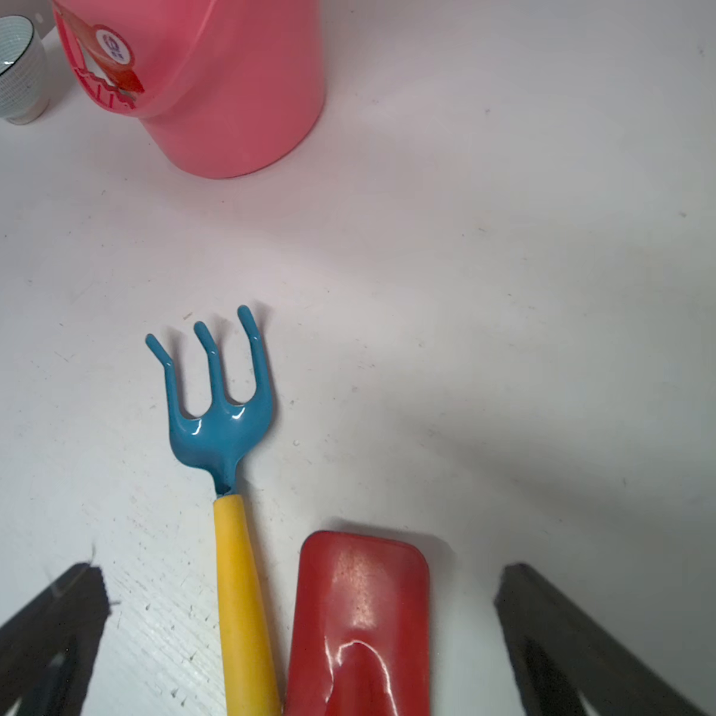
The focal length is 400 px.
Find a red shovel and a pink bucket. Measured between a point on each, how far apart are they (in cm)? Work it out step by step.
Red shovel: at (361, 662), depth ≈ 19.7 cm
Pink bucket: at (210, 68), depth ≈ 24.2 cm
Difference across the image ≈ 31.3 cm
Depth difference = 24.2 - 19.7 = 4.5 cm
Straight-line distance = √(difference across the image² + depth difference²) = √(31.3² + 4.5²) = 31.6 cm
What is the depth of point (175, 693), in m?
0.214
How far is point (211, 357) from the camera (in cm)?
28.1
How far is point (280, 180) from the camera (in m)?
0.335
